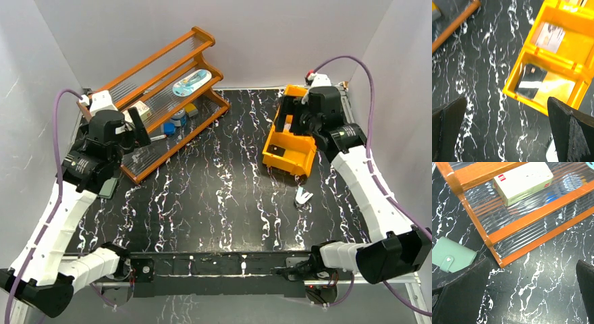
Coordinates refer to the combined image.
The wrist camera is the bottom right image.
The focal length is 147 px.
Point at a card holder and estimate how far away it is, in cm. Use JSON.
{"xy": [451, 254], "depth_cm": 38.9}
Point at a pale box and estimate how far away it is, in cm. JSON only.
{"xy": [523, 181], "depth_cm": 27.8}
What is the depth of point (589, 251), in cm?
48.4
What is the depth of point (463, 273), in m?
0.100
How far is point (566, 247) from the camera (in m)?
0.472
